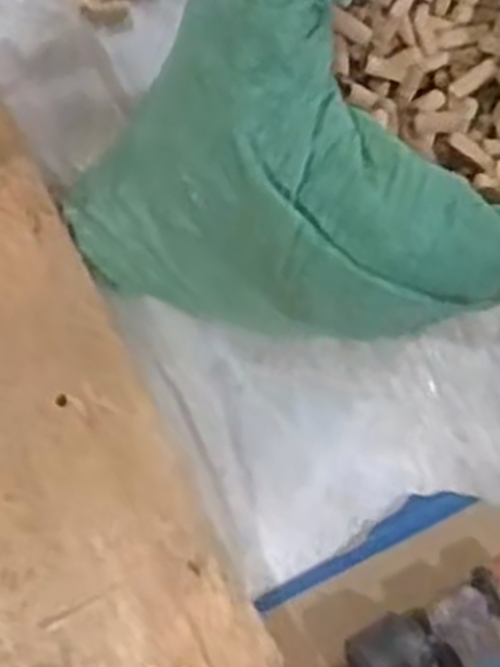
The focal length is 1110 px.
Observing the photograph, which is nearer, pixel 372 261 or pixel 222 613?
pixel 372 261

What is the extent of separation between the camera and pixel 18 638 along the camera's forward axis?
701 mm

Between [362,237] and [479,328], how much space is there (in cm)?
23.7

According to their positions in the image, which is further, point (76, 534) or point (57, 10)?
point (57, 10)

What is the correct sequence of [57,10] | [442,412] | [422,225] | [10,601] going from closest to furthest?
[422,225] → [10,601] → [442,412] → [57,10]

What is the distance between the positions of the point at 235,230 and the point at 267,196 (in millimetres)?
54

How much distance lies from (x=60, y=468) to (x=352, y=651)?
0.217m

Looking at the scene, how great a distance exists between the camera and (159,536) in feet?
2.376

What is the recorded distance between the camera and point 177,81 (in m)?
0.726

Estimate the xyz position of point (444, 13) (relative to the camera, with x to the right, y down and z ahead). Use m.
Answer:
(0.130, -0.213, 0.731)

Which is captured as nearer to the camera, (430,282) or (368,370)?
(430,282)

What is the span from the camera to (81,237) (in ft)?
2.607

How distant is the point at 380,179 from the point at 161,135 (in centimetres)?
17.7

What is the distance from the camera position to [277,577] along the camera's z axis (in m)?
0.748

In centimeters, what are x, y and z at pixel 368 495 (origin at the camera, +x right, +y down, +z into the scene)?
(8.1, 10.9, 77.3)

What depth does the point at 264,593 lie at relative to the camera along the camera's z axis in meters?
0.743

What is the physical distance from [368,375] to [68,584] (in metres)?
0.257

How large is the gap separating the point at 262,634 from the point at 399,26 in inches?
15.67

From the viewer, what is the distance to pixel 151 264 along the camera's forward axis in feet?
2.550

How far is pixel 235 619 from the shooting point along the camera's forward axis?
709mm

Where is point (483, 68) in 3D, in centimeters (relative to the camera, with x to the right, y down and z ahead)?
(15.2, -17.3, 71.9)

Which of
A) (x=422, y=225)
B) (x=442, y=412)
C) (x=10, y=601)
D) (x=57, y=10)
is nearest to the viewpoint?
(x=422, y=225)

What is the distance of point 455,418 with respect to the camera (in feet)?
2.627
